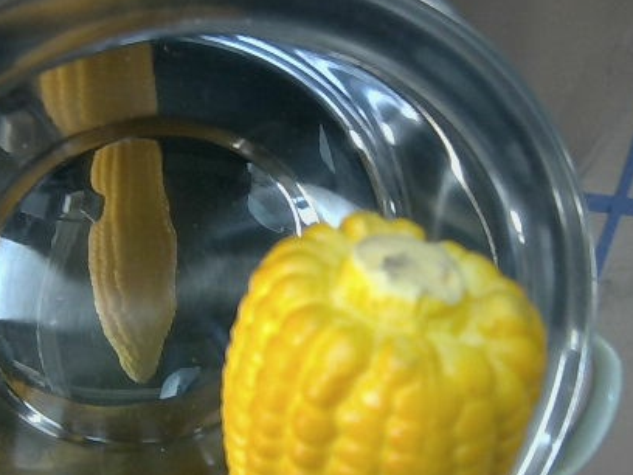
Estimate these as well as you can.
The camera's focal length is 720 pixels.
Input: What distance is the point at x=495, y=281 from the camera at, in cm? A rough figure will do. Say it as you would aloud.
Output: Twelve centimetres
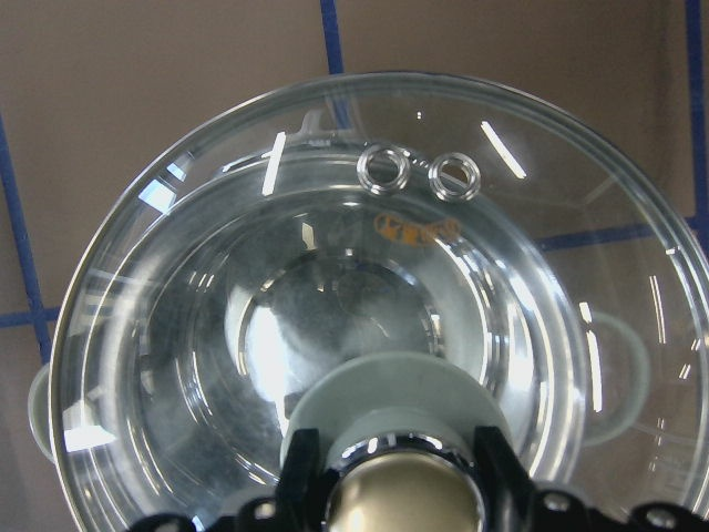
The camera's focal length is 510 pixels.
Input: What distance is the point at x=142, y=411 from the camera at, in cm? A rough figure will do. Say it as you would aloud.
Output: Twenty-two centimetres
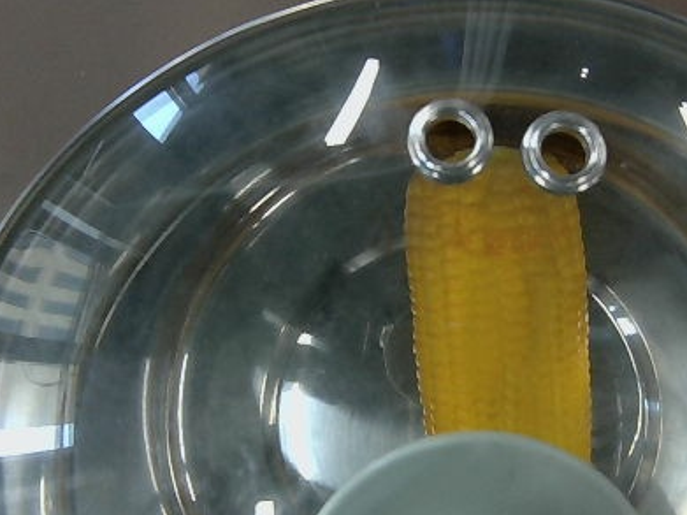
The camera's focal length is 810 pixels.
Input: What distance is the point at x=21, y=217 from the camera at, in cm? A rough figure will do. Say it as you would aloud.
Output: Seventeen centimetres
